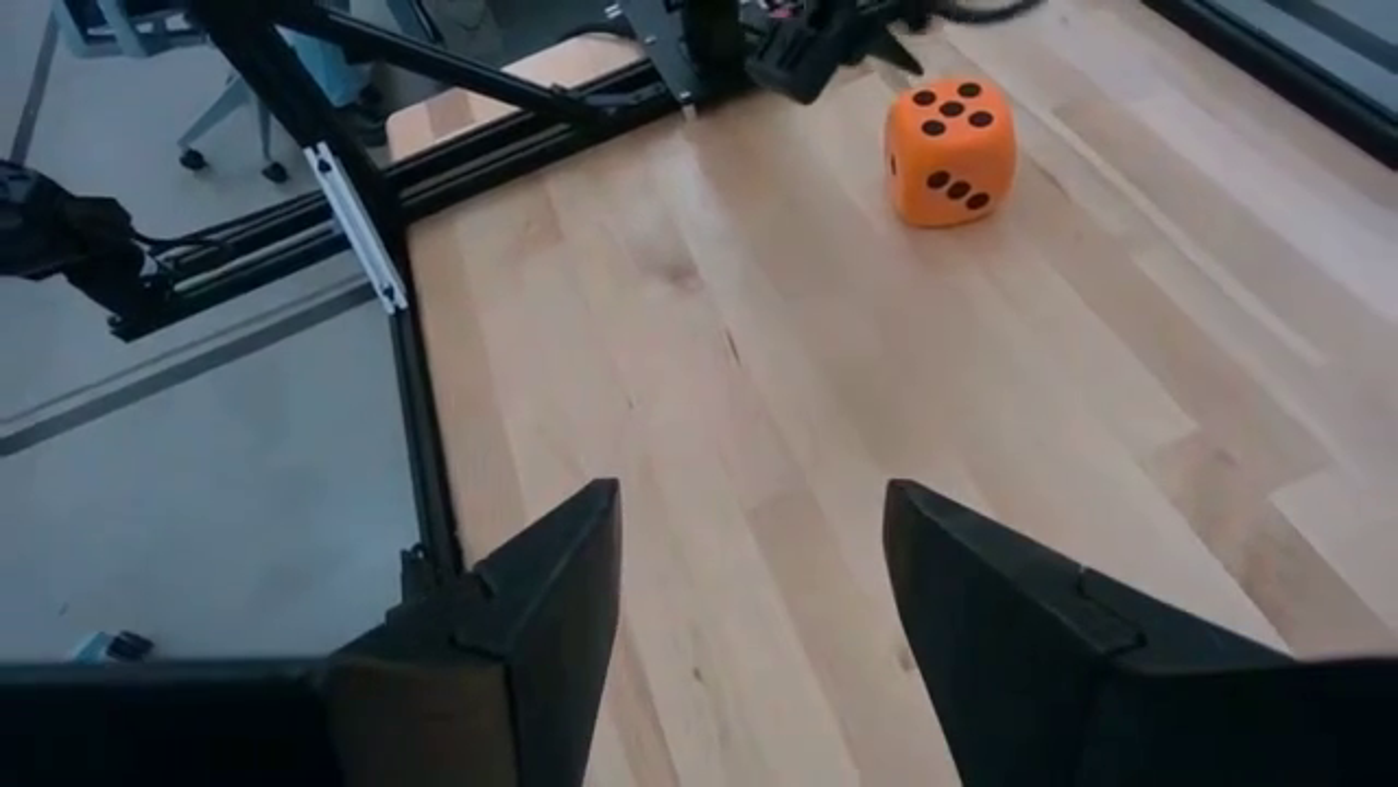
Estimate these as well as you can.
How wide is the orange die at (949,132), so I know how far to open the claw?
Approx. 86 mm
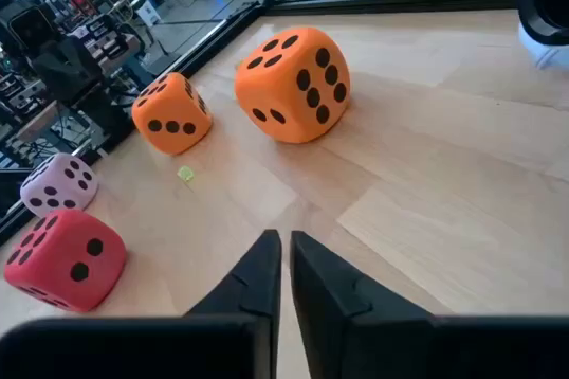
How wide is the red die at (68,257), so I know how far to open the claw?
Approx. 100 mm
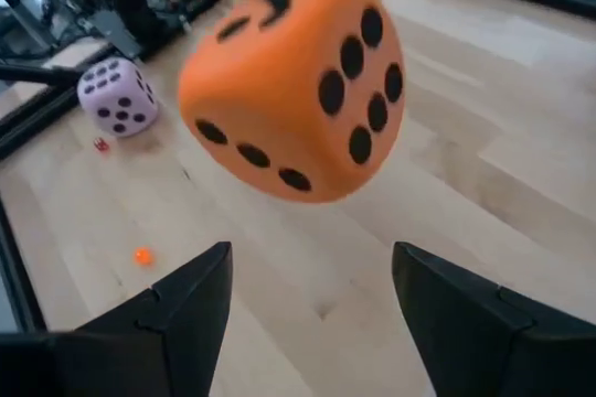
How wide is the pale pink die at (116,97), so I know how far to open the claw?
Approx. 85 mm
